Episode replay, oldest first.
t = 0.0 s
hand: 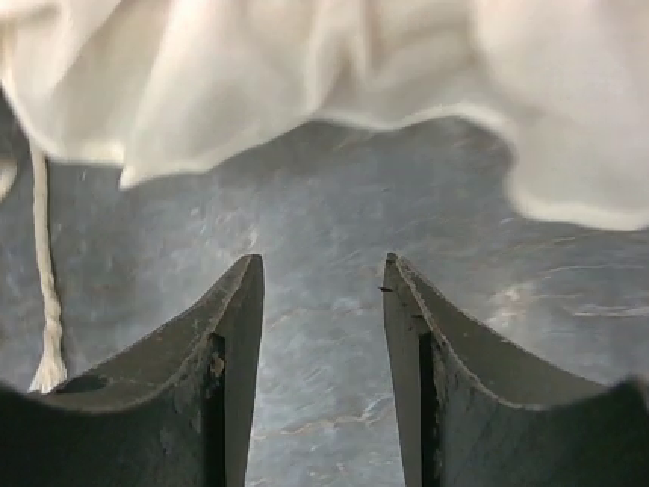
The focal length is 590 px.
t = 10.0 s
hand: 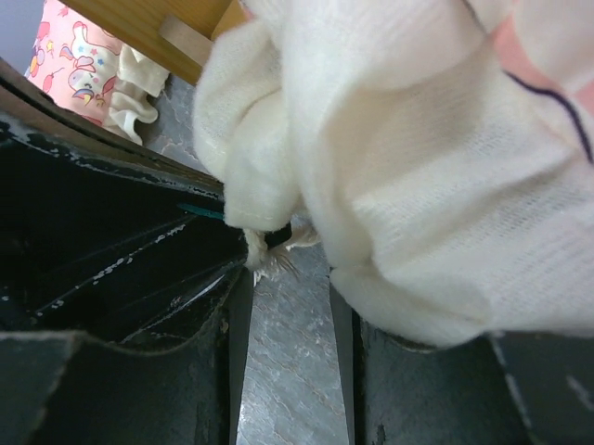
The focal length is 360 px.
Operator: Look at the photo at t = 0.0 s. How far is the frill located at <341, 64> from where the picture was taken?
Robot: roughly 17.7 cm
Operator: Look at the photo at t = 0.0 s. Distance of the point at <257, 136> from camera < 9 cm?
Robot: no
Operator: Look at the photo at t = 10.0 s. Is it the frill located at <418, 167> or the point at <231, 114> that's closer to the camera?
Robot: the frill located at <418, 167>
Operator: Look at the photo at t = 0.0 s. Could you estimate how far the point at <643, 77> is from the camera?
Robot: roughly 15.5 cm
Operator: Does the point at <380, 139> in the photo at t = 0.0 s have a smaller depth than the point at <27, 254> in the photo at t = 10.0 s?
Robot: no
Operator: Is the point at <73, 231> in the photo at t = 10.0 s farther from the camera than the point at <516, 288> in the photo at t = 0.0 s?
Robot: no
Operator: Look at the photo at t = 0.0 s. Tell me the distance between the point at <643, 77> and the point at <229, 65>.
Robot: roughly 11.5 cm
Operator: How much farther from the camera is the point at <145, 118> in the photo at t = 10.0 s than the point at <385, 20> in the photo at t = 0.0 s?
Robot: 13.0 cm
